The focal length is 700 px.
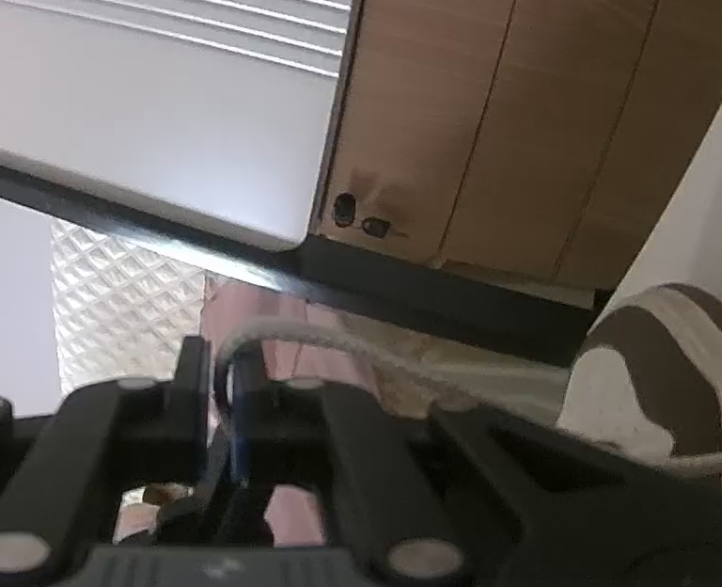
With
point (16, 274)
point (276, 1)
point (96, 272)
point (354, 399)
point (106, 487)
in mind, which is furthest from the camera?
point (16, 274)

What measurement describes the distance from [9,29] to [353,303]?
258mm

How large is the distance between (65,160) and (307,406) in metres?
0.361

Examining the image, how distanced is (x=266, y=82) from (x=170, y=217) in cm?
12.4

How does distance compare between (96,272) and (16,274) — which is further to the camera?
(16,274)

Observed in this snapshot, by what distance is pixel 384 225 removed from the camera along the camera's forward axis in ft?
2.556

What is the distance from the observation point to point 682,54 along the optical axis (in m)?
0.638

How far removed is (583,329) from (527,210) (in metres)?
0.359

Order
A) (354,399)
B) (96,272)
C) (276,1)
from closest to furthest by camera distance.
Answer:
(354,399) < (276,1) < (96,272)

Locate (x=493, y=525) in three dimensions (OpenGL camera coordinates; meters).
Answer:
(0.015, -0.025, -0.072)

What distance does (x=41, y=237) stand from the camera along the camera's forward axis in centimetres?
138.0

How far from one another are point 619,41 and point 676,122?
11.8 centimetres

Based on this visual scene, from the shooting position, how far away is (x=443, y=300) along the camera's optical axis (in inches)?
16.78

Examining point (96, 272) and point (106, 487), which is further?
point (96, 272)

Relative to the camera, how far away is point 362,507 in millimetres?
69

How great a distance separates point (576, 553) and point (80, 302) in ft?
4.669

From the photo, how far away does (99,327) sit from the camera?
1.394m

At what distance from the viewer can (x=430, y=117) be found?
703 mm

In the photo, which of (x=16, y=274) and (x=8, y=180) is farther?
(x=16, y=274)

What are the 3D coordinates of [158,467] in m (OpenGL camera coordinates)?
(-0.026, -0.024, -0.089)

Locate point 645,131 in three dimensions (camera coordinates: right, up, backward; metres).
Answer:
(0.311, 0.160, -0.697)

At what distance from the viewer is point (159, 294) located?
1.295 meters

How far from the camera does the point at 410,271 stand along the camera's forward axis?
0.434 m
